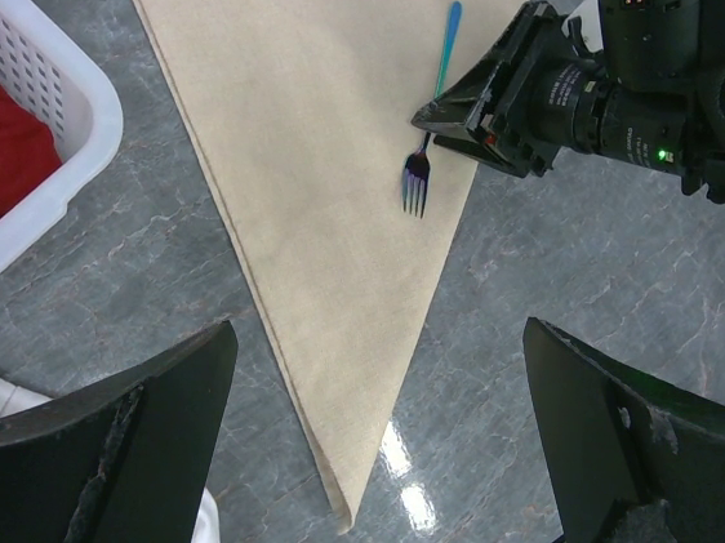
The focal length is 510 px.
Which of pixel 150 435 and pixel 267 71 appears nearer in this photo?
pixel 150 435

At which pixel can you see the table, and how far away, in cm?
[583,281], 47.7 cm

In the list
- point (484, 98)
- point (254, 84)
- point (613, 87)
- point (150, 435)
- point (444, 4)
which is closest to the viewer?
point (150, 435)

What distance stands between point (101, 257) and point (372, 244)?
0.194 m

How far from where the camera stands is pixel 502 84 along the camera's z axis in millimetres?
342

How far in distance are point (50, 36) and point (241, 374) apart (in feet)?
0.765

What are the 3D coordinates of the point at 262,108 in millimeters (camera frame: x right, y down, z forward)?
(-76, -124, 388)

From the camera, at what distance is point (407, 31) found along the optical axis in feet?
1.430

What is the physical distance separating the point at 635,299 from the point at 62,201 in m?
0.492

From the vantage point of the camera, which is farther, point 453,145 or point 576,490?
point 453,145

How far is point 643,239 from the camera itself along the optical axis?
507mm

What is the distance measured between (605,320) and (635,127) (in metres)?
0.255

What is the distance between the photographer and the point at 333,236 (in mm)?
398

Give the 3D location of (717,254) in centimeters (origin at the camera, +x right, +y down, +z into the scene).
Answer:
(39.6, -1.9, 54.1)

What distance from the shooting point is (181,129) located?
0.370 meters

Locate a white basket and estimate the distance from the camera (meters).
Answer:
(54, 101), 0.290 meters

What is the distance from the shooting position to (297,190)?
39.2cm

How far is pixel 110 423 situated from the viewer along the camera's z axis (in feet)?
0.276

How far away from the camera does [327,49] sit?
410 millimetres
